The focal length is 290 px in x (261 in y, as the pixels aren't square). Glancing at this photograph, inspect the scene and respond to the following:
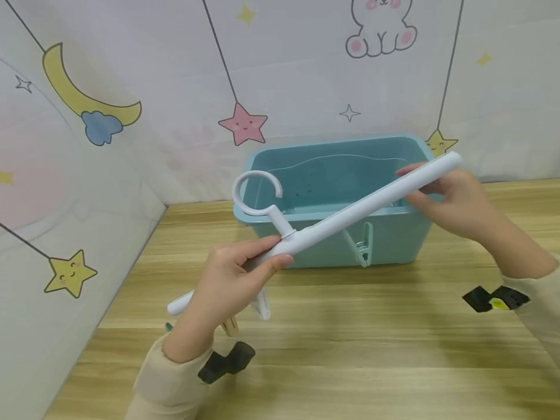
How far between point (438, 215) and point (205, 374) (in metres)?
0.308

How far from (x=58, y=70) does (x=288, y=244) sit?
55.1cm

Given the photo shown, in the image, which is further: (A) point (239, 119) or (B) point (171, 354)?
(A) point (239, 119)

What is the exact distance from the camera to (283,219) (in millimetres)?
313

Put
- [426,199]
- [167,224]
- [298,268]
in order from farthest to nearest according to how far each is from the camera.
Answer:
[167,224], [298,268], [426,199]

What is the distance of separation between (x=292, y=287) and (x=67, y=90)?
22.51 inches

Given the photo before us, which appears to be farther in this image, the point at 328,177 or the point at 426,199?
the point at 328,177

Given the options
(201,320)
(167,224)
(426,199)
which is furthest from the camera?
(167,224)

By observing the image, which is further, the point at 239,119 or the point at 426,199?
the point at 239,119

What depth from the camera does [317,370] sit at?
400 mm

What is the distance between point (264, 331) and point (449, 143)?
550 millimetres

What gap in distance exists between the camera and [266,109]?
57.4 cm

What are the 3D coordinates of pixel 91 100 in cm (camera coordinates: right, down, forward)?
(-35.9, -23.2, 56.0)

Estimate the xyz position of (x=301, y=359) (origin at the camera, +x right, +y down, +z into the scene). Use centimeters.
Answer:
(3.2, 24.2, 41.7)

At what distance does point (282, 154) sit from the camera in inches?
21.65

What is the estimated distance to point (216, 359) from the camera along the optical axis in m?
0.312

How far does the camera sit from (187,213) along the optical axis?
0.720 metres

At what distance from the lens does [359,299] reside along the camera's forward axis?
0.472 metres

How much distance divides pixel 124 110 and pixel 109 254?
0.318 metres

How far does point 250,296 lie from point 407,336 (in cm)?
27.4

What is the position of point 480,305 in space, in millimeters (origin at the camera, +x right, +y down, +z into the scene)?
(235, 124, 324)

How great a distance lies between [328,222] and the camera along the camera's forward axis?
11.66 inches

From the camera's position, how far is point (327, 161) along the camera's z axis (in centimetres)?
57.4
